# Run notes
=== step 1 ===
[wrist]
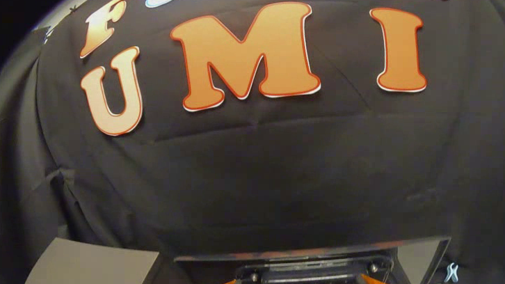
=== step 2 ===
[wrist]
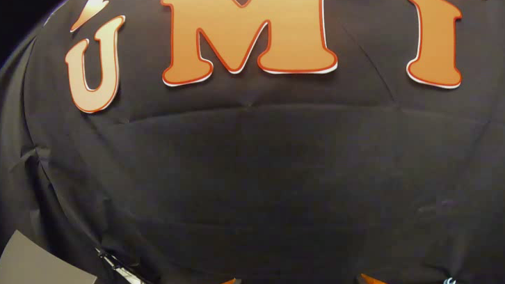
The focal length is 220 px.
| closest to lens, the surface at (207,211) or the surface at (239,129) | the surface at (239,129) |
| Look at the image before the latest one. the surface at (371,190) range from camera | 631 mm |
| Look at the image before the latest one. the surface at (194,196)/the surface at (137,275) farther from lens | the surface at (194,196) |
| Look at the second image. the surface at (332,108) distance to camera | 462 mm |
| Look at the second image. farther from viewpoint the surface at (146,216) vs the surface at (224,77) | the surface at (146,216) |
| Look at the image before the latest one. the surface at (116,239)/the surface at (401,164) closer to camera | the surface at (401,164) |
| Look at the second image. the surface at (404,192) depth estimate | 492 mm |
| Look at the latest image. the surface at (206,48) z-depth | 455 mm |
